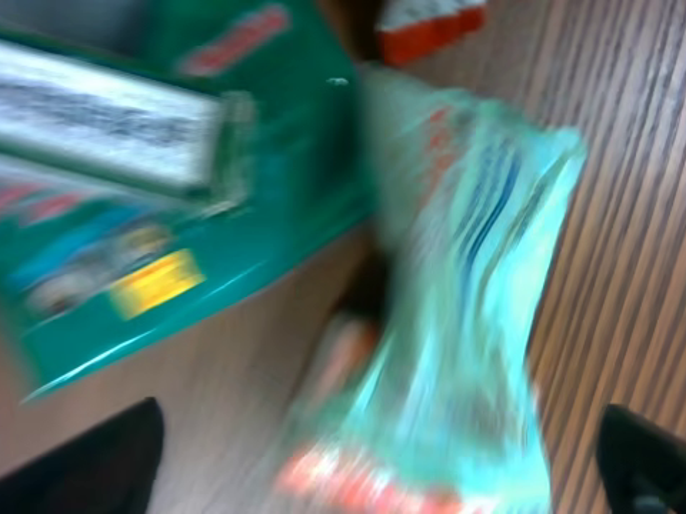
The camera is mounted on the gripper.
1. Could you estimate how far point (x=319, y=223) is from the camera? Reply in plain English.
Close to 5.9 inches.
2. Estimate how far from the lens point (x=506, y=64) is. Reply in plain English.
The camera is 6.2 inches from point (x=506, y=64).
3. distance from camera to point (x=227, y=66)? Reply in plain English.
Close to 5.6 inches.
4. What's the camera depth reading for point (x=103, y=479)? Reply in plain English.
It's about 3.0 inches away.
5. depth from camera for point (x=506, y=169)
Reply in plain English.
That's 5.4 inches.
